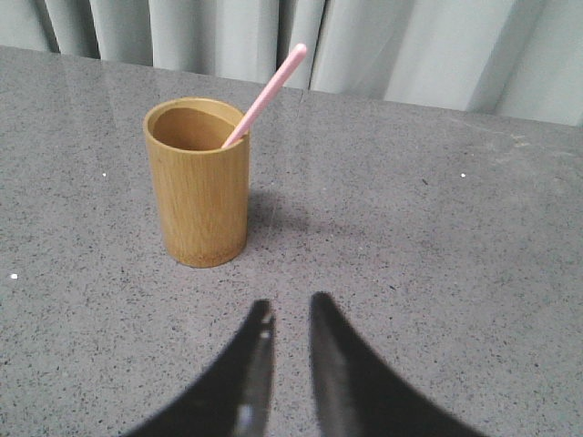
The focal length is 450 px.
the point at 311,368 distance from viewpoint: 34 cm
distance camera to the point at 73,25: 67 cm
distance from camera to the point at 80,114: 57 cm
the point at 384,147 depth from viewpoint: 58 cm
